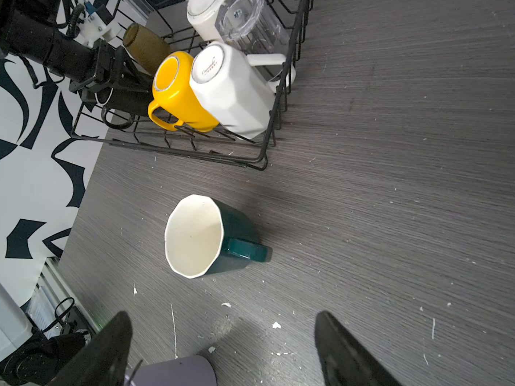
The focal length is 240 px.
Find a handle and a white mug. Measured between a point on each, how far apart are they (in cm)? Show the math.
Handle: pixel (240, 248), depth ~ 24.4 cm
White mug: pixel (236, 95), depth ~ 27.5 cm
Gap in the image plane ~ 15.3 cm
Depth gap = 27.5 - 24.4 = 3.1 cm
Distance = sqrt(gap in the image plane**2 + depth gap**2) = sqrt(15.3**2 + 3.1**2) = 15.6 cm
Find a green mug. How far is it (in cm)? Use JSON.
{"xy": [211, 234], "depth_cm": 34.1}
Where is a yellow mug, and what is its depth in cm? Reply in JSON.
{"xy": [172, 92], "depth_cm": 32.5}
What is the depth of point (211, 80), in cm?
26.6
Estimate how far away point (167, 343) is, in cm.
38.2
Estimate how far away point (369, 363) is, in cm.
6.7
